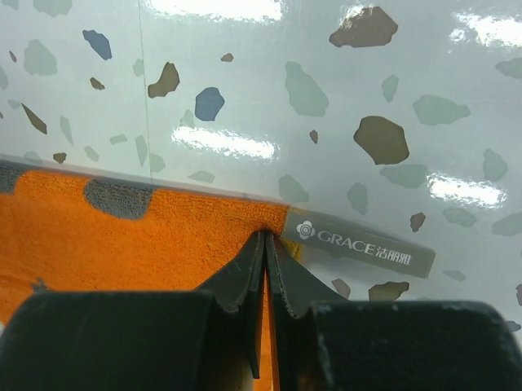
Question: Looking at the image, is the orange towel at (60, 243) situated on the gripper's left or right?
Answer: Left

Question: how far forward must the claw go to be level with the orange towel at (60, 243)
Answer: Roughly 0.023 metres

